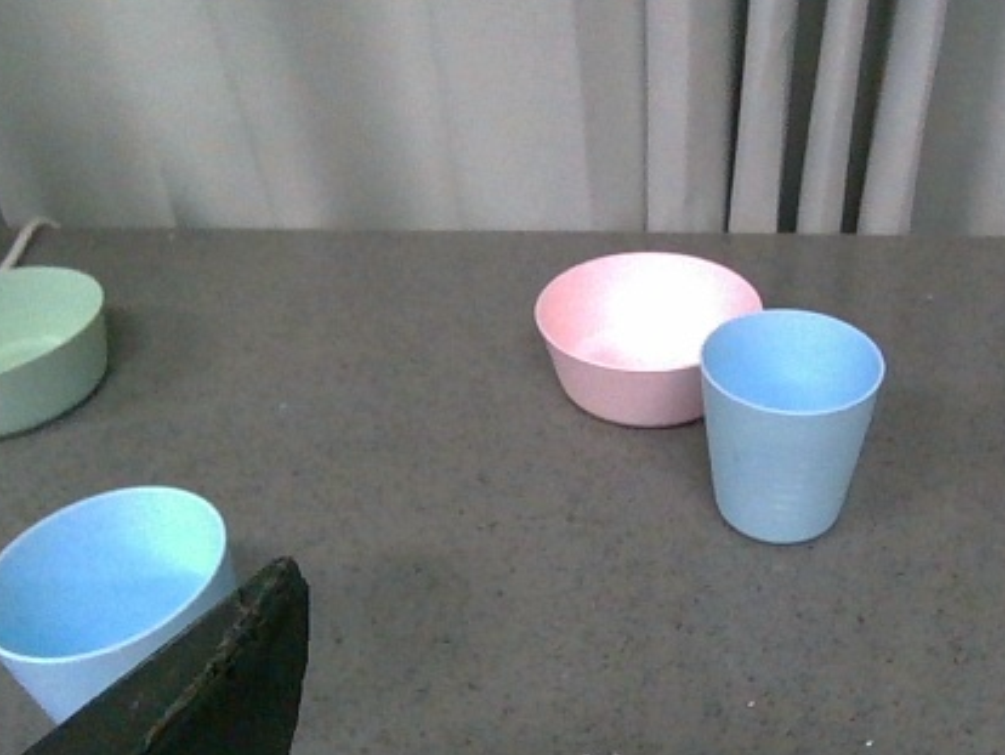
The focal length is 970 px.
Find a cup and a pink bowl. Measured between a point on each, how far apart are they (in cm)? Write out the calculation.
Cup: at (795, 377), depth ≈ 44.1 cm
Pink bowl: at (627, 321), depth ≈ 56.2 cm
Difference across the image ≈ 8.2 cm
Depth difference = 56.2 - 44.1 = 12.1 cm
Total distance = √(difference across the image² + depth difference²) = √(8.2² + 12.1²) = 14.6 cm
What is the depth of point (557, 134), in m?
0.654
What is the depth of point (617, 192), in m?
0.680
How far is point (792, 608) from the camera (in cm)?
39.4
